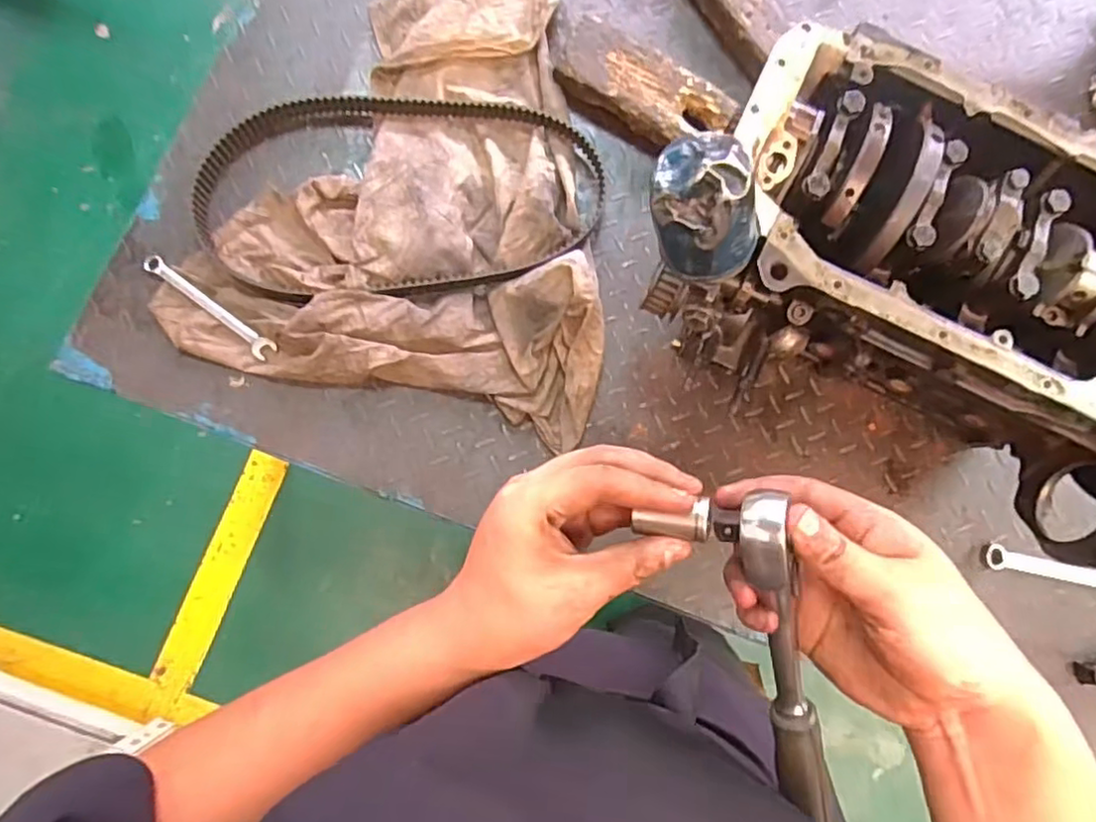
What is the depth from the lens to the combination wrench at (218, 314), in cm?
75.0
